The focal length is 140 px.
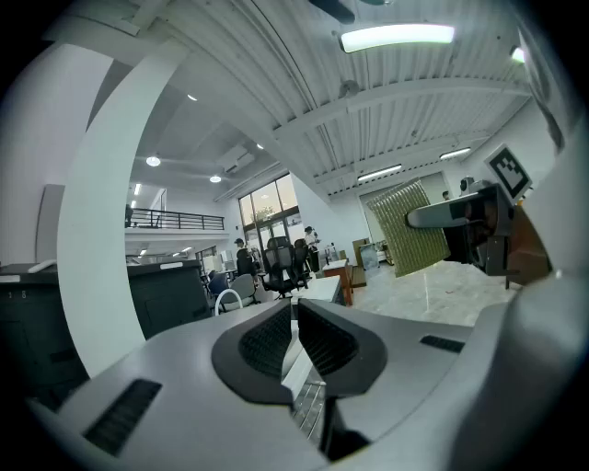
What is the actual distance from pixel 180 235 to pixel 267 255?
16.927ft

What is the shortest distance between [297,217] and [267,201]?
1.725 metres

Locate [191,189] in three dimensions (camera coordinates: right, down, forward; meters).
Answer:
(-4.694, -1.981, 5.415)

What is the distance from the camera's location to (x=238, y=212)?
6.773m

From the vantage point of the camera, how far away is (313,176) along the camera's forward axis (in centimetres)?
340.0

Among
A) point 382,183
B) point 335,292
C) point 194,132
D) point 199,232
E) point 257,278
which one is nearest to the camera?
point 335,292

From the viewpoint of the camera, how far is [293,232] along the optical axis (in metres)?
5.784

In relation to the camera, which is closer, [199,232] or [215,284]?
[215,284]

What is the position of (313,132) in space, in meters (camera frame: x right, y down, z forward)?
(0.307, -1.571, 1.892)

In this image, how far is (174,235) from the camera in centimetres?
462.2

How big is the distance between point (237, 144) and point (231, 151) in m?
0.363

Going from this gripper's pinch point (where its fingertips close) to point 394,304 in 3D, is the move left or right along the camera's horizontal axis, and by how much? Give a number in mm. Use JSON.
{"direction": "right", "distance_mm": 1602}

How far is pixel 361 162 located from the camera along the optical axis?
3051mm

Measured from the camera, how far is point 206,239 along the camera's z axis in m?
5.824

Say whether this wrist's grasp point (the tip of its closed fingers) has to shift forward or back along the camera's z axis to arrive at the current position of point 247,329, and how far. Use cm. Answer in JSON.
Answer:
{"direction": "back", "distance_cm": 4.8}

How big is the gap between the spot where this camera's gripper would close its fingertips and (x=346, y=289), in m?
2.734

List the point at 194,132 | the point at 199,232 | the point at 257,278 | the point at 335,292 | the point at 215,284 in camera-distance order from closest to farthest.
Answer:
the point at 335,292, the point at 215,284, the point at 257,278, the point at 194,132, the point at 199,232

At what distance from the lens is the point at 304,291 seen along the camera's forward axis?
144.1cm

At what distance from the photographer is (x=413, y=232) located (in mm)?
153

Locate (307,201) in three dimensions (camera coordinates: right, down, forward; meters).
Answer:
(0.554, -1.222, 5.374)

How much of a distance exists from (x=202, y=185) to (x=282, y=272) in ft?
19.963

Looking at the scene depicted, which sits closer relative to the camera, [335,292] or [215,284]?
[335,292]

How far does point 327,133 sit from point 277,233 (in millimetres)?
4631

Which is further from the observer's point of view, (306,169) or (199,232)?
(199,232)

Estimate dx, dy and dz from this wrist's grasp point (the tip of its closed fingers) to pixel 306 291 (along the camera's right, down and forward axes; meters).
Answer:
(0.134, 0.577, 1.316)

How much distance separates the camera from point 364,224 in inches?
188.76

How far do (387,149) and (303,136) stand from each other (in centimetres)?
223.9
